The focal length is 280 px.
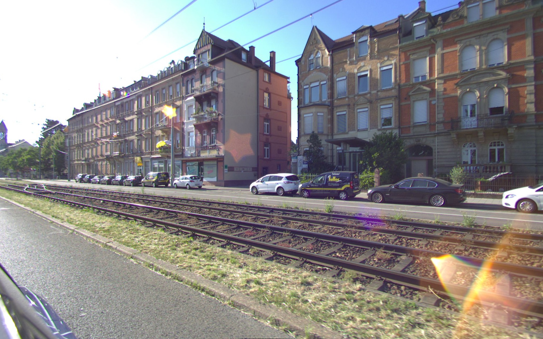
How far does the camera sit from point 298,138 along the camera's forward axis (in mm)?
33163

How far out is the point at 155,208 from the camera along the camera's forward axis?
1325 centimetres

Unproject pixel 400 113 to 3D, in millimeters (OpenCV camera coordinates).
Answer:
(12215, -4950, 25929)

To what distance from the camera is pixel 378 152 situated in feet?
81.5

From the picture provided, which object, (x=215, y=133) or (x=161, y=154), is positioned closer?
(x=215, y=133)

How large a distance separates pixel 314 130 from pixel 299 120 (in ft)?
11.4

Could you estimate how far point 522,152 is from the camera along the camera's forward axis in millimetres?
20180

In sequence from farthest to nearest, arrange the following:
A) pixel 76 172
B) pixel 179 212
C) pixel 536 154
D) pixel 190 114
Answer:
1. pixel 76 172
2. pixel 190 114
3. pixel 536 154
4. pixel 179 212

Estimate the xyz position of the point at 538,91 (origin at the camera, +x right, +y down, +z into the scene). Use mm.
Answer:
(19031, -5217, 19768)

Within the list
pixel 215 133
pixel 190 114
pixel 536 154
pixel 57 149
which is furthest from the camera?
pixel 57 149

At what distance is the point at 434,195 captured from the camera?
14.6m

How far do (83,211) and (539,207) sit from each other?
1935 cm

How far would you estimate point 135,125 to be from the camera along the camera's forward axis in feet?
161

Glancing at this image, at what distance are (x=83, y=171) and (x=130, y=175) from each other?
26553mm

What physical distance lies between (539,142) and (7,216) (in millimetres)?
30287

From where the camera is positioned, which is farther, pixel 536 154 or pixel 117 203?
pixel 536 154

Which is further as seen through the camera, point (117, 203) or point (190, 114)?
point (190, 114)

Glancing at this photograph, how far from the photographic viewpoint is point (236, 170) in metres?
34.5

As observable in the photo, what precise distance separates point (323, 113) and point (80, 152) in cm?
6481

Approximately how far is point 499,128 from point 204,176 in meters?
29.4

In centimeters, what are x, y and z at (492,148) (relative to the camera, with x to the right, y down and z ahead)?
(1712, -148, 2145)

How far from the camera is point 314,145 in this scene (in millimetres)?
27039

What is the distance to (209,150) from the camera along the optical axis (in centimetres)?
3498
